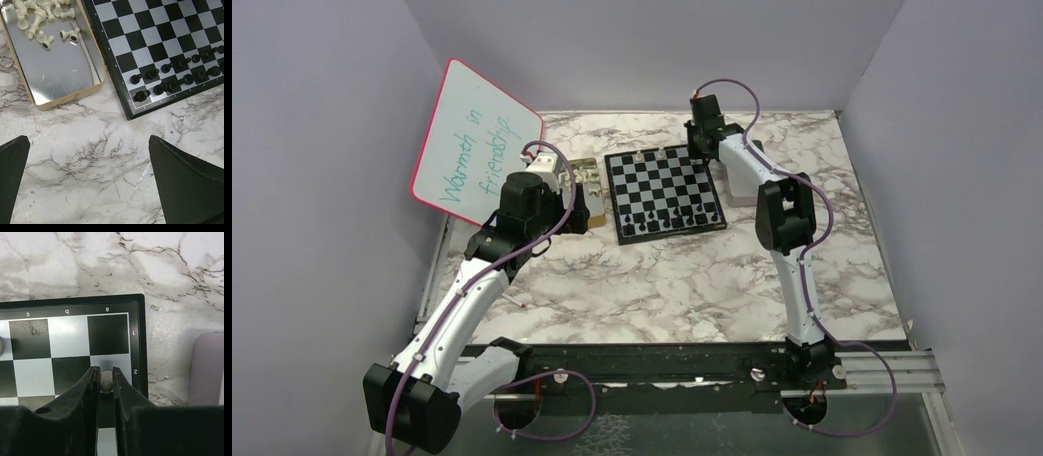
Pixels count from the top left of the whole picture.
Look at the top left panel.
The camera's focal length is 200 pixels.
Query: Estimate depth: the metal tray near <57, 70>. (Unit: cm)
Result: 33.3 cm
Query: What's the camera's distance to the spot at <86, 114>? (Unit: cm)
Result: 33.8 cm
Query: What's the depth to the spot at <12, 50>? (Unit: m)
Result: 0.287 m
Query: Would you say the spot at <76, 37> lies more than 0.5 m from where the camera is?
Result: no
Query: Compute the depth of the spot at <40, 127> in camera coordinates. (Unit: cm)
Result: 31.7 cm
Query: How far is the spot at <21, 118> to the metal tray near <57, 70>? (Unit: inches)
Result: 3.8 in
